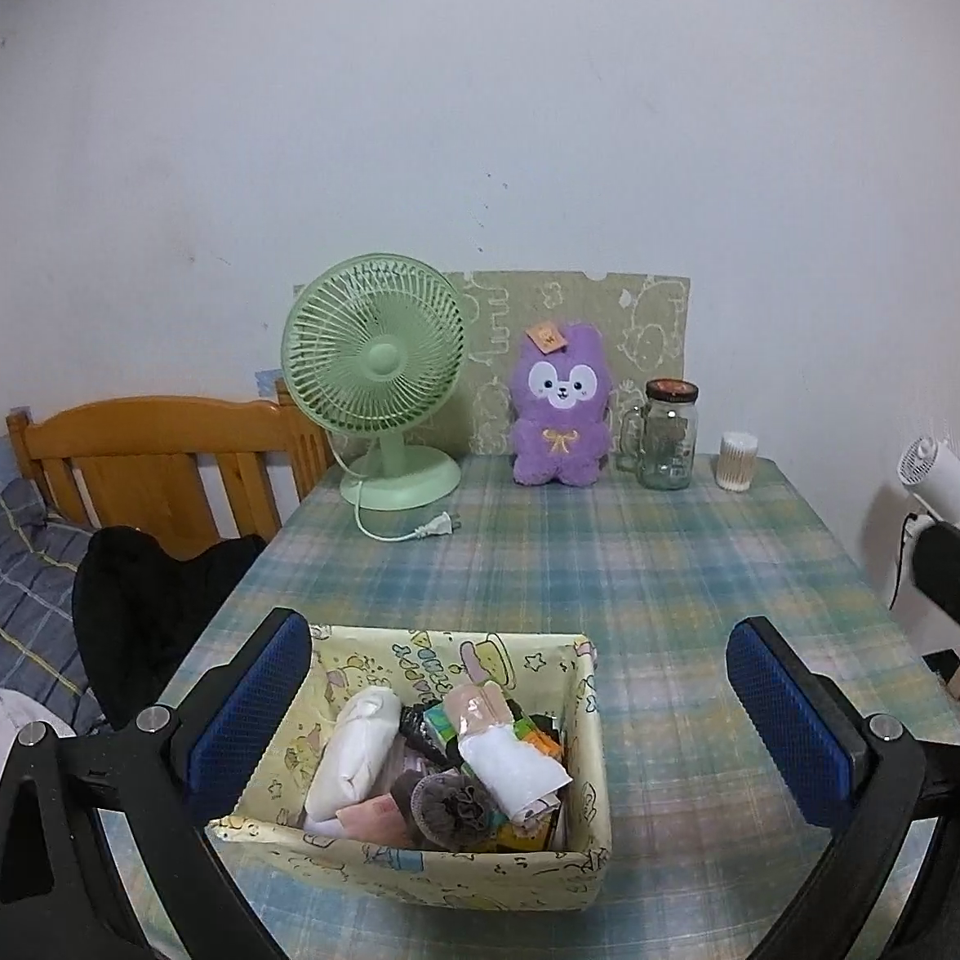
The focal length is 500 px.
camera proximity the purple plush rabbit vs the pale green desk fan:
The pale green desk fan
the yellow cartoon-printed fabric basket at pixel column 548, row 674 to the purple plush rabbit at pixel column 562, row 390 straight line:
0.43 m
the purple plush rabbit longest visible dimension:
0.18 m
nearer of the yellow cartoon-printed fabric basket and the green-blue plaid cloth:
The yellow cartoon-printed fabric basket
